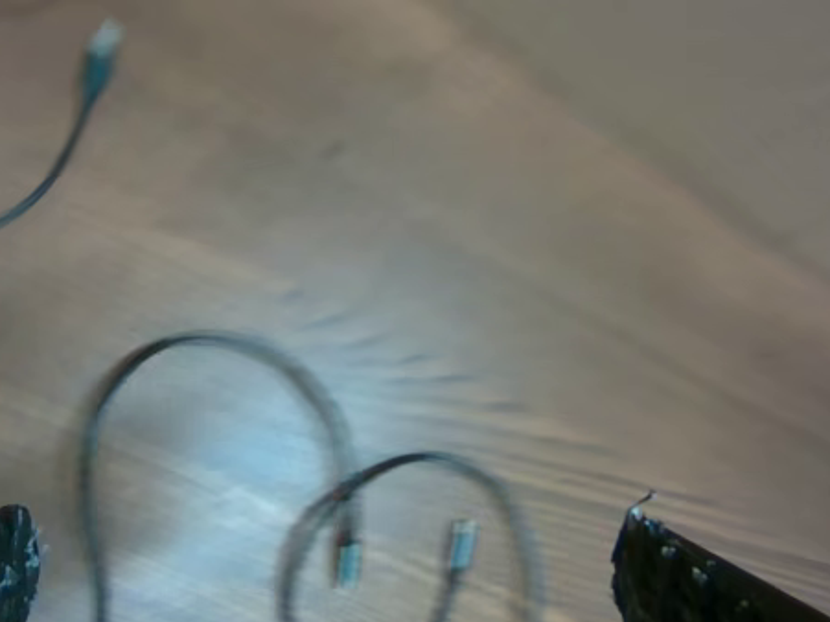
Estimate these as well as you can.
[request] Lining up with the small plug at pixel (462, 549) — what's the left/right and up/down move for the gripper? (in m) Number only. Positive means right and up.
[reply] [+0.082, -0.220]
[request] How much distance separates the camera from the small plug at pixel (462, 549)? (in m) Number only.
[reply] 0.381
